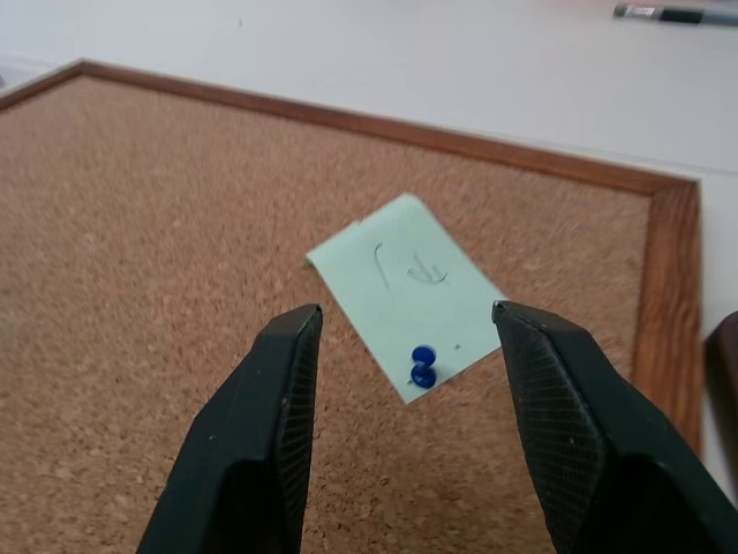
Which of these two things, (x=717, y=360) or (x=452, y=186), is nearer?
(x=717, y=360)

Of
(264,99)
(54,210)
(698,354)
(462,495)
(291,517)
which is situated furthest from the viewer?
(264,99)

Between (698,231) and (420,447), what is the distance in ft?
0.451

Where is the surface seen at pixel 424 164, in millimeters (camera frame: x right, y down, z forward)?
(28, -54, 214)

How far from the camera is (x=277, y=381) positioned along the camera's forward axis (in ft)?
0.228

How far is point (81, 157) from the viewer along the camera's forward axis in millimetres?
232

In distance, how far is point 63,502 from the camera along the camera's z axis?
113 millimetres

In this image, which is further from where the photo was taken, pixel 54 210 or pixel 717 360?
pixel 54 210

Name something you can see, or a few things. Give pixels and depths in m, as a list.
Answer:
- green note (407, 292): 0.158 m
- blue pushpin (423, 366): 0.128 m

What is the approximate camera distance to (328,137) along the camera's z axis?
0.235 meters

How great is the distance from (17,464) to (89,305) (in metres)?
0.056

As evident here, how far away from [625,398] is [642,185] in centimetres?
16.3

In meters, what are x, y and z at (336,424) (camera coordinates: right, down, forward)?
(-0.008, 0.040, 0.125)

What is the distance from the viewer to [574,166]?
20.4cm

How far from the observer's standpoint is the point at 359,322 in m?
0.150

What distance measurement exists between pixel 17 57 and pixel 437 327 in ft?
1.411

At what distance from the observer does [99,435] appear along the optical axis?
0.126 metres

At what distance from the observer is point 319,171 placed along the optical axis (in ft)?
0.699
